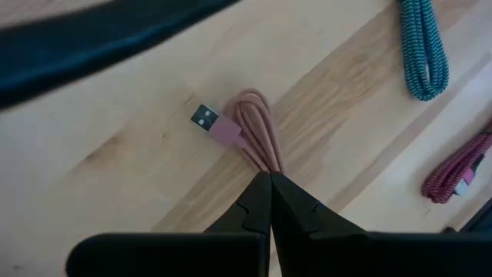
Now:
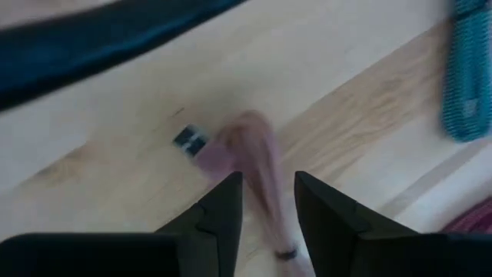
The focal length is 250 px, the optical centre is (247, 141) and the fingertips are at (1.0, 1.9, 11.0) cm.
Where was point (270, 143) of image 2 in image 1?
[268, 114]
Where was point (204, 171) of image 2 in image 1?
[219, 142]
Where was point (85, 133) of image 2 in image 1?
[120, 121]
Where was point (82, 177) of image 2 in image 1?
[121, 159]
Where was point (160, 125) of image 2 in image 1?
[178, 107]
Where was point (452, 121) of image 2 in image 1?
[415, 82]
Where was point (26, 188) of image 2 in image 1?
[78, 172]
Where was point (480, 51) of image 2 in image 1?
[426, 22]
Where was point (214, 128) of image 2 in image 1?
[221, 106]
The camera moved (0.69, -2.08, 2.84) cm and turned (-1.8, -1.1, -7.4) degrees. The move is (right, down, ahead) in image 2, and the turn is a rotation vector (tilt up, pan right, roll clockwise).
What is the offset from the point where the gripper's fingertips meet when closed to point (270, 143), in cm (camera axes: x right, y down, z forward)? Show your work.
In image 1: (268, 114)
Lens distortion: small
Without the rotation = (268, 114) rotated by (1.8, 1.1, 7.4) degrees = (277, 109)
Disparity in y = 109 − 143 = -34 px
Pixels from centre = 109 − 141 = -32 px
Depth = (focal length × move down − pixels from centre × move ahead) ÷ disparity = (250 × (-2.08) − (-32) × 2.84) ÷ (-34) = (-520 − (-90.88)) ÷ (-34) = -429.12 ÷ (-34) = 12.6 cm
Right of the camera = (x − centre x) × depth ÷ focal length = (270 − 247) × 12.6 ÷ 250 = 1.2 cm
Down from the camera = (y − centre y) × depth ÷ focal length = (143 − 141) × 12.6 ÷ 250 = 0.1 cm
Offset = (right, down, depth) − fingertips = (1.2, 0.1, 12.6) − (1.0, 1.9, 11.0) = (0.2, -1.8, 1.6) cm
Between the fingers? no
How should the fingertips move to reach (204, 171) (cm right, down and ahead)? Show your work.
In image 1: (219, 142)
Lens distortion: small
Without the rotation = (219, 142) rotated by (1.8, 1.1, 7.4) degrees = (224, 131)
Disparity in y = 131 − 171 = -40 px
Pixels from centre = 131 − 141 = -10 px
Depth = (focal length × move down − pixels from centre × move ahead) ÷ disparity = (250 × (-2.08) − (-10) × 2.84) ÷ (-40) = (-520 − (-28.4)) ÷ (-40) = -491.6 ÷ (-40) = 12.3 cm
Right of the camera = (x − centre x) × depth ÷ focal length = (204 − 247) × 12.3 ÷ 250 = -2.1 cm
Down from the camera = (y − centre y) × depth ÷ focal length = (171 − 141) × 12.3 ÷ 250 = 1.5 cm
Offset = (right, down, depth) − fingertips = (-2.1, 1.5, 12.3) − (1.0, 1.9, 11.0) = (-3.1, -0.4, 1.3) cm
Between the fingers? maybe
